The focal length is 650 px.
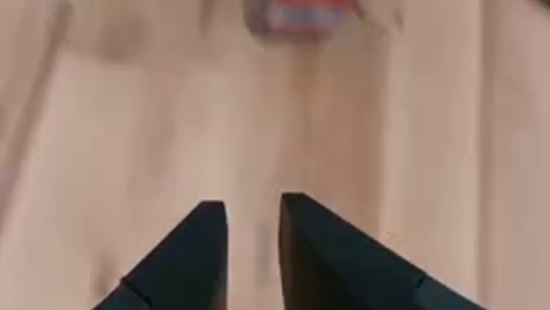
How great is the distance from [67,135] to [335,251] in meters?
0.245

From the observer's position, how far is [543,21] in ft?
1.289

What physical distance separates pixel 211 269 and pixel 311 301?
0.049 feet

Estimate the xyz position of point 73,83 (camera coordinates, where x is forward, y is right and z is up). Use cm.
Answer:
(31.4, -10.2, 3.6)

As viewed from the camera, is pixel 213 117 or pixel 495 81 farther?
pixel 495 81

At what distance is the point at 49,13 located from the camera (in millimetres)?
324

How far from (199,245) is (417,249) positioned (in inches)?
9.98

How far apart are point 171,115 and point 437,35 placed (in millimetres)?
158

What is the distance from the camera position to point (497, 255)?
0.334 m

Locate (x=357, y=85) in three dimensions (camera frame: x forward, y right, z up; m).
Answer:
(0.350, 0.042, 0.037)

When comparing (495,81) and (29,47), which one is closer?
(29,47)

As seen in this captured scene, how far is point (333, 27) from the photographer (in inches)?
14.03

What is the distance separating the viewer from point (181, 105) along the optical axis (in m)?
0.323

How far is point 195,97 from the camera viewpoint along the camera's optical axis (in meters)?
0.327

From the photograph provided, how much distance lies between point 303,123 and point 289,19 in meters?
0.053

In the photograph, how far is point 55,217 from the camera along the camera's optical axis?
290 mm

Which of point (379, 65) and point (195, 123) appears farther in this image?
point (379, 65)

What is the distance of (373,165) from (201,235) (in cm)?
25.3

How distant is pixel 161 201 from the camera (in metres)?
0.304

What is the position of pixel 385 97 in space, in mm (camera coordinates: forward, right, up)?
(352, 57, 31)

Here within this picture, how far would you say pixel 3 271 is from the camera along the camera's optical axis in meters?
0.276
